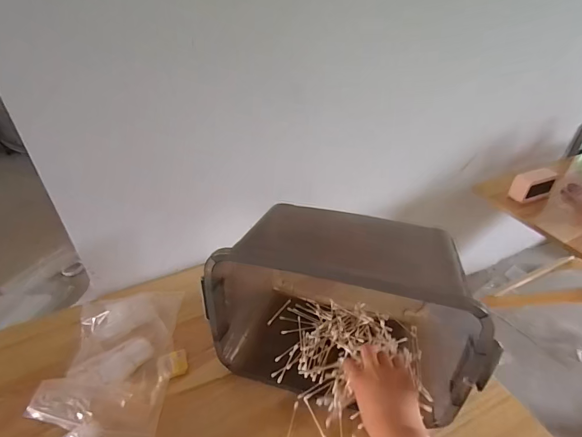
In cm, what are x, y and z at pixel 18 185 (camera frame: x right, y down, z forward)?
(-112.6, -13.8, 145.6)

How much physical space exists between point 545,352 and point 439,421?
1.031 metres

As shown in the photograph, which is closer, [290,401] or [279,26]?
[290,401]

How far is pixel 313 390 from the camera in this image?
53.6 cm

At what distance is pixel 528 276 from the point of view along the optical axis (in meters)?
1.455

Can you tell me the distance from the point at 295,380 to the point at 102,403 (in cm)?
28.6

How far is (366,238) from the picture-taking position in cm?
48.6

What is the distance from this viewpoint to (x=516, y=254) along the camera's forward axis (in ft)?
5.149

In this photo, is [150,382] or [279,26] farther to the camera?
[279,26]

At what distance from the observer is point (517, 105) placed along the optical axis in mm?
1028

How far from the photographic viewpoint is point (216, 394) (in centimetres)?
54.5

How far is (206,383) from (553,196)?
1099 millimetres

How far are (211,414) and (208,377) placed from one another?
0.195 feet

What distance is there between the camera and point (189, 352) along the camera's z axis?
1.978 feet

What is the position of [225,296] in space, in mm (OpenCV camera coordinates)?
(-100, 121, 536)

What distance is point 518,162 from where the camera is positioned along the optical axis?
3.678ft

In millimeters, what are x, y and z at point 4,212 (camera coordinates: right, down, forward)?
(-1149, -25, 1416)

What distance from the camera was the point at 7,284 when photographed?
1.425 metres

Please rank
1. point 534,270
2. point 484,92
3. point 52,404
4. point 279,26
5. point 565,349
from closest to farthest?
point 52,404
point 279,26
point 484,92
point 565,349
point 534,270

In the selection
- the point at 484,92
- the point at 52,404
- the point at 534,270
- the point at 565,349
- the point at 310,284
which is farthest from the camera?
the point at 534,270

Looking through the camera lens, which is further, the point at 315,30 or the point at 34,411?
the point at 315,30

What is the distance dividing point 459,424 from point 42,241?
1746mm

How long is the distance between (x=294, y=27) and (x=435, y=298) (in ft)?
2.233
